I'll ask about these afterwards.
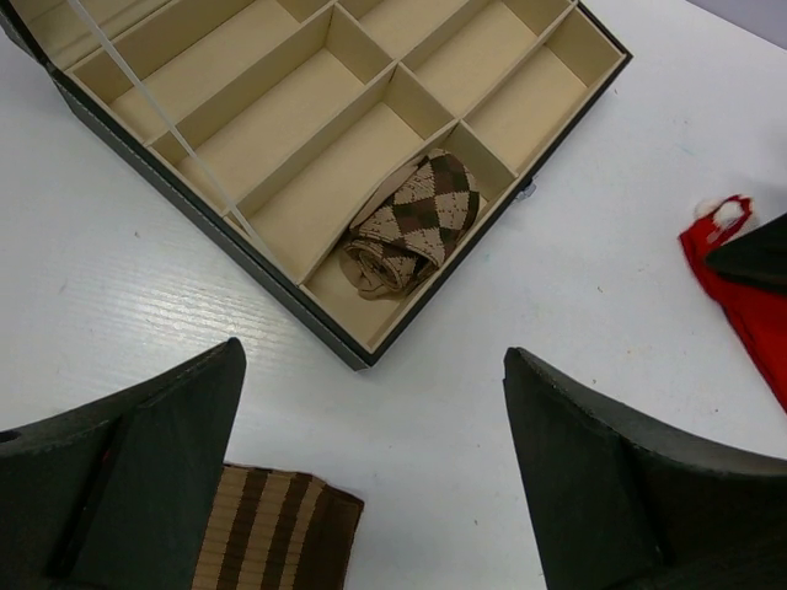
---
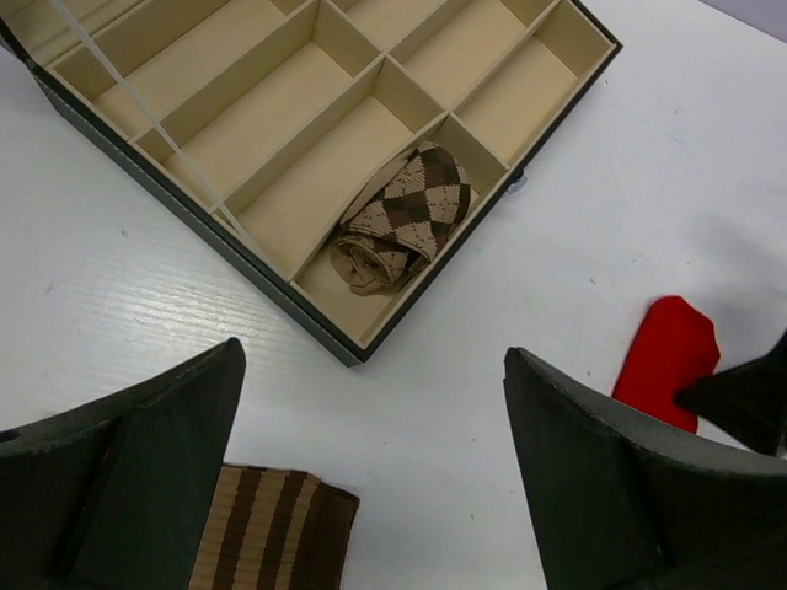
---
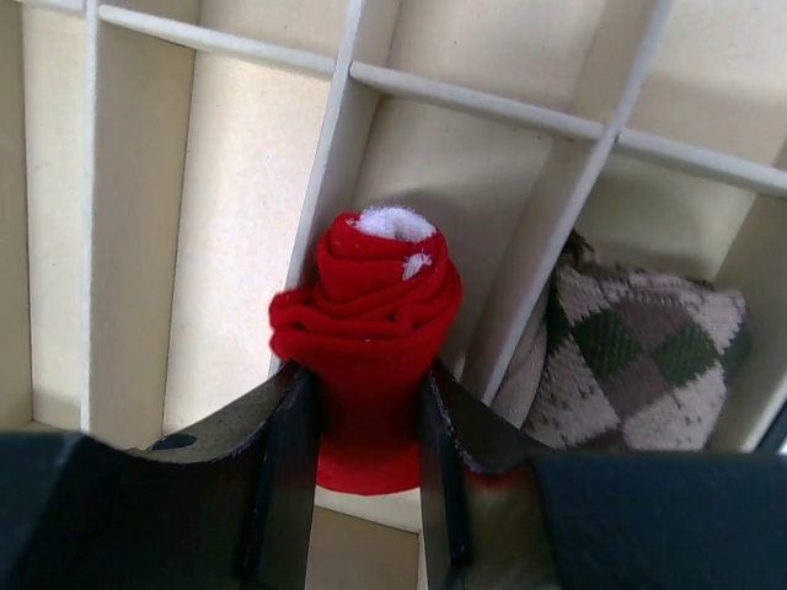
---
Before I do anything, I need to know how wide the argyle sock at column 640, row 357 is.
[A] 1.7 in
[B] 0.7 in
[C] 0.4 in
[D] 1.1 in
A
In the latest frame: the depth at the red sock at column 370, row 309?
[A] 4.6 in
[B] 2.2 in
A
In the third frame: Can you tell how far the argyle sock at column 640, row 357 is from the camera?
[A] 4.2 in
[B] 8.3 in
A
